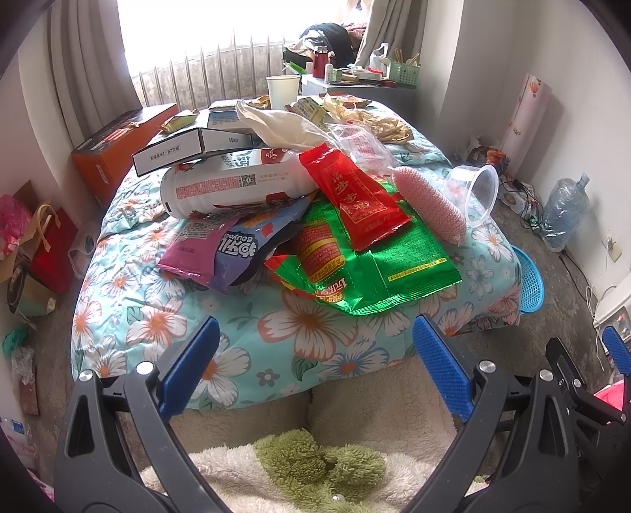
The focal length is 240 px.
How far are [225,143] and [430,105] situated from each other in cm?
142.1

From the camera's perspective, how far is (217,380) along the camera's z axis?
0.17 meters

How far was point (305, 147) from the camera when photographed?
233mm

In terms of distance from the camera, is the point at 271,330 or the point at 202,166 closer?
the point at 271,330

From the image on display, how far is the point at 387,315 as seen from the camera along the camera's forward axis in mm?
201

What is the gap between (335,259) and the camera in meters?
0.21

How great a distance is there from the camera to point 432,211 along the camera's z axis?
0.711 ft

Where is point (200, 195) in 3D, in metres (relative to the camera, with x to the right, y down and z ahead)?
(-0.119, -0.057, 0.224)

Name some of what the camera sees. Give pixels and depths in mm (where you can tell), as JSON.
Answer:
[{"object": "paper cup", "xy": [282, 91], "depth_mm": 410}, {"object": "purple snack bag", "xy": [221, 253], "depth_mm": 206}, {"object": "clear plastic cup", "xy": [473, 193]}, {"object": "pink sponge", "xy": [430, 201], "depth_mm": 215}, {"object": "red wrapper", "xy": [355, 197], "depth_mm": 228}, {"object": "white tub", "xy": [237, 186], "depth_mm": 224}]

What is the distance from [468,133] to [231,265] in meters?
1.75

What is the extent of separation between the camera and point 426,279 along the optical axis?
186 mm

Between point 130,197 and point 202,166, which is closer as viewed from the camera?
point 202,166

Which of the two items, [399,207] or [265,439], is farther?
[399,207]

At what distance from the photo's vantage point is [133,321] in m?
0.18

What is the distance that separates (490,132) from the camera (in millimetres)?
1292

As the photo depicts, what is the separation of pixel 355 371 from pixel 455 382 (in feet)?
0.48

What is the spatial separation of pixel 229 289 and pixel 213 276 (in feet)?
0.07

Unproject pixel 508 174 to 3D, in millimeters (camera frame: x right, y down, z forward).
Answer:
(1200, -478, 1112)
